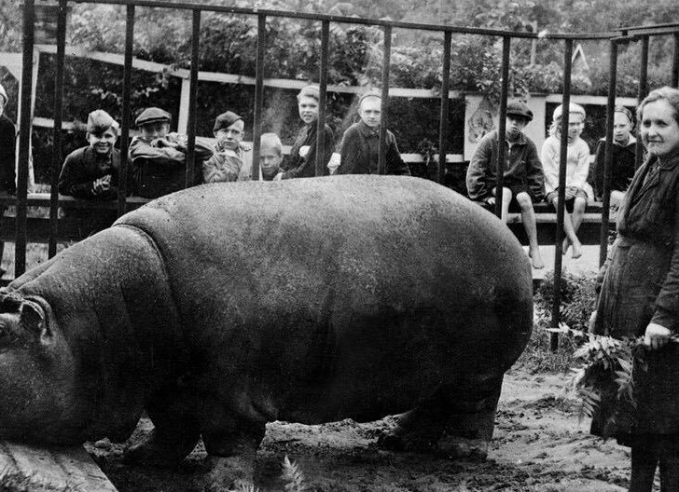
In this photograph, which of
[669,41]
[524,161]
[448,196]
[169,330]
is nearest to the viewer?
[169,330]

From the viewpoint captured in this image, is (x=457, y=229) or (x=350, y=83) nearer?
(x=457, y=229)

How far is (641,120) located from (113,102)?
17.9 feet

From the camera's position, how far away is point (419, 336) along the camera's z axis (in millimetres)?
4983

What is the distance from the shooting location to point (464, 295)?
5.10m

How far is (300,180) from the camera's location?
5.04 meters

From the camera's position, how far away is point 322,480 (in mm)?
4948

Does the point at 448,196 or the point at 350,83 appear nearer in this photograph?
the point at 448,196

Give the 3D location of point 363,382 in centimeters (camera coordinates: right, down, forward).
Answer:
(12, 69, 491)

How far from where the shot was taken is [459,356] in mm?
5197

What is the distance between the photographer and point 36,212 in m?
6.30

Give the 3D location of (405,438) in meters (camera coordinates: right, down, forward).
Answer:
(0.37, 1.10, 5.54)

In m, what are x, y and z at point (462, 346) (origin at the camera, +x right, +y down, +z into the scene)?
(0.65, 0.53, 5.18)

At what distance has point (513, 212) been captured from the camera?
26.4 feet

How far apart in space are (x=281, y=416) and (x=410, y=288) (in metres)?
0.91

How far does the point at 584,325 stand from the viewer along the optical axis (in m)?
7.42

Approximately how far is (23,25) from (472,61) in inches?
186

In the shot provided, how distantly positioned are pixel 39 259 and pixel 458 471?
347 centimetres

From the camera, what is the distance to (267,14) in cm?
547

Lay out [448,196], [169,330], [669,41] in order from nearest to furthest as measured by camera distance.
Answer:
1. [169,330]
2. [448,196]
3. [669,41]

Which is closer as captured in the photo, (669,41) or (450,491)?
(450,491)

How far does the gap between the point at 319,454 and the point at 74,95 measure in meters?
4.50

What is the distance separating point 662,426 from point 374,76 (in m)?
5.49
